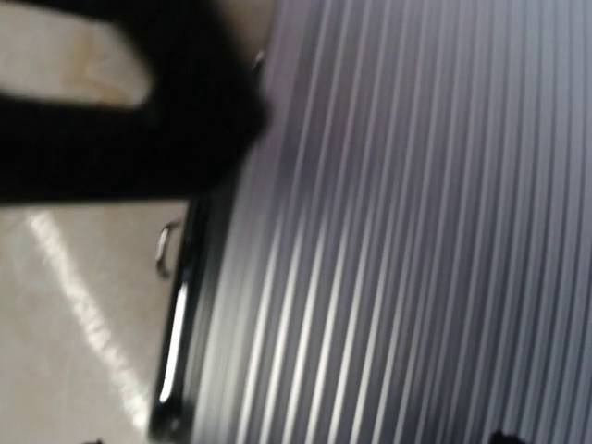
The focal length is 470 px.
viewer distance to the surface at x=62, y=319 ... 15.5 cm.
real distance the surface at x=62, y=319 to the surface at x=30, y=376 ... 2.4 cm.
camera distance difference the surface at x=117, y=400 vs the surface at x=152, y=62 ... 10.6 cm.
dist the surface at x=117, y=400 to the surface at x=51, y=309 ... 4.0 cm.
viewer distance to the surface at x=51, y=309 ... 15.5 cm.
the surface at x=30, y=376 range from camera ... 15.2 cm.
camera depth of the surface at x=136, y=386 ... 15.4 cm.
